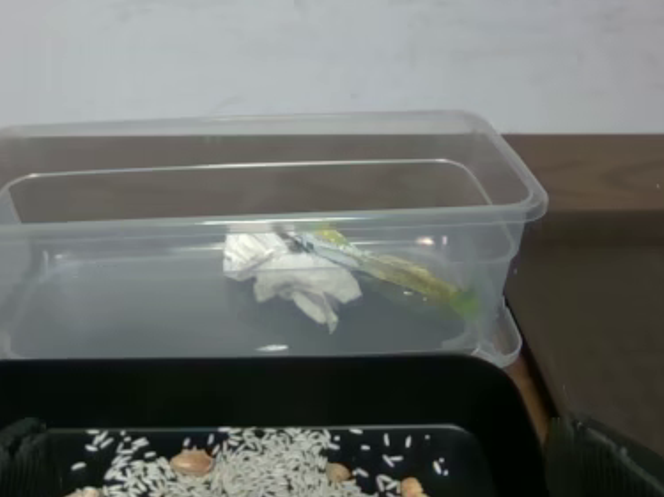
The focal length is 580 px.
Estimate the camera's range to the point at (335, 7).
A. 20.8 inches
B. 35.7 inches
A
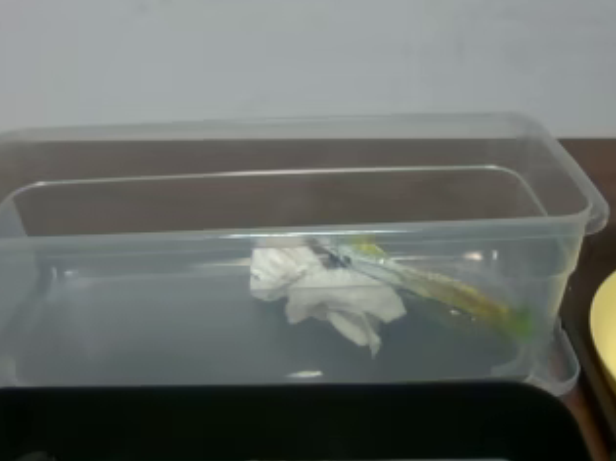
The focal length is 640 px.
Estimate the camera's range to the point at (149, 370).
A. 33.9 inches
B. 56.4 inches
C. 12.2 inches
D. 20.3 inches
C
